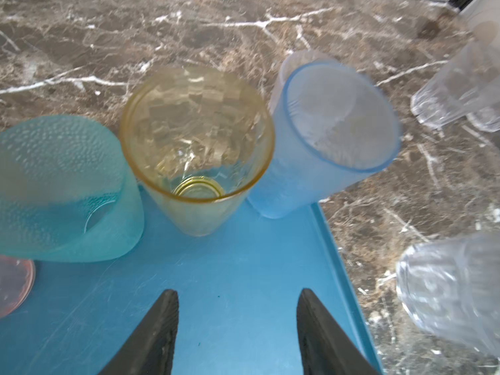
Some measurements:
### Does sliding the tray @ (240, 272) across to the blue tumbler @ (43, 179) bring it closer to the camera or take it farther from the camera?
closer

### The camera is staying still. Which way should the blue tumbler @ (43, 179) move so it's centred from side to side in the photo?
right

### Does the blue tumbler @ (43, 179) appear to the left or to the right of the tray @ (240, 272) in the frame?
left

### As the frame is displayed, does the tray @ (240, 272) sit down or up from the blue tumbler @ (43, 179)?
down

